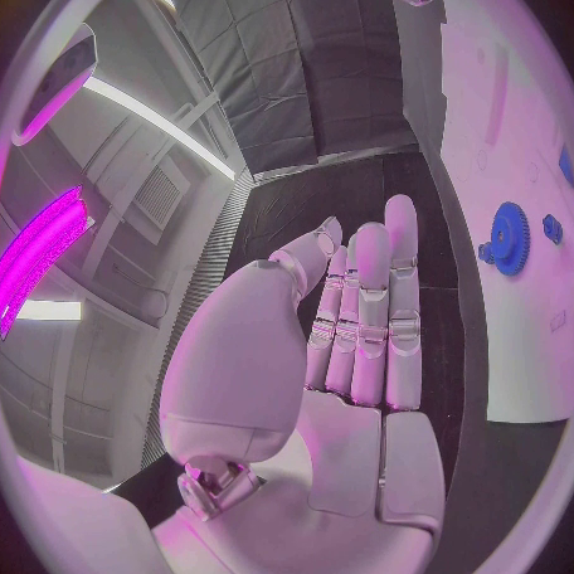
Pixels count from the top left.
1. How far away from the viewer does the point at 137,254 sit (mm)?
1438 mm.
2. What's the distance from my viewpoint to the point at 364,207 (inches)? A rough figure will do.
33 in.
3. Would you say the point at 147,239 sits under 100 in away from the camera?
Yes.
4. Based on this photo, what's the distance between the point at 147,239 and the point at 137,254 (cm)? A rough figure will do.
18 cm.
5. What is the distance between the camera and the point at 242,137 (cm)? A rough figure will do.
97 cm.
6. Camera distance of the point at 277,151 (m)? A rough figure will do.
1.04 m.
